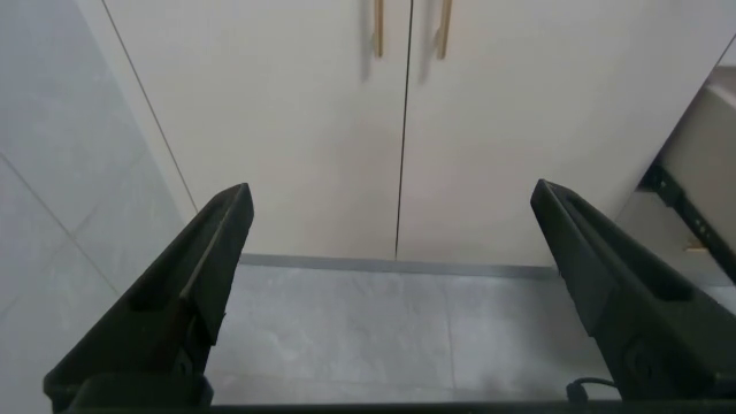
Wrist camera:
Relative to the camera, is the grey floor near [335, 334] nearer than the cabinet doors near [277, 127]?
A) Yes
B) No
B
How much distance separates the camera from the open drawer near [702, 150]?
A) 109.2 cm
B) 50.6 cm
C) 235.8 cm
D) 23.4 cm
B
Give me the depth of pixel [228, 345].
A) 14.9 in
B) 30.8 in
B
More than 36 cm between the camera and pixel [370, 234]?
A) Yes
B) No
A
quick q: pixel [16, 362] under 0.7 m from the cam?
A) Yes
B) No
A
